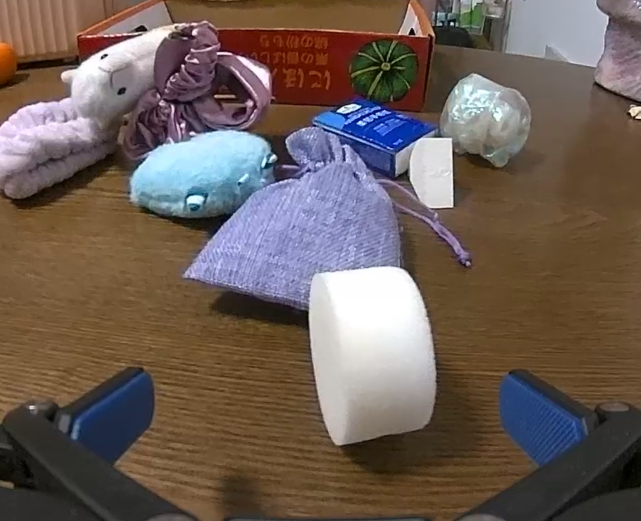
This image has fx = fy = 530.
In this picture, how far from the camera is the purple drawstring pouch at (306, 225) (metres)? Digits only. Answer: 0.242
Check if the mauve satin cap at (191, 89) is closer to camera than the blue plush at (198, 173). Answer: no
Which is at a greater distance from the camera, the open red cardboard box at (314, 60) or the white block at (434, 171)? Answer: open red cardboard box
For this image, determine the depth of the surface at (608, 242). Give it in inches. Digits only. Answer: 11.8
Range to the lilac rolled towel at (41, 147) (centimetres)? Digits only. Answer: 31.6
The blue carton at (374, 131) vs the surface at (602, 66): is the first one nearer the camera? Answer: yes
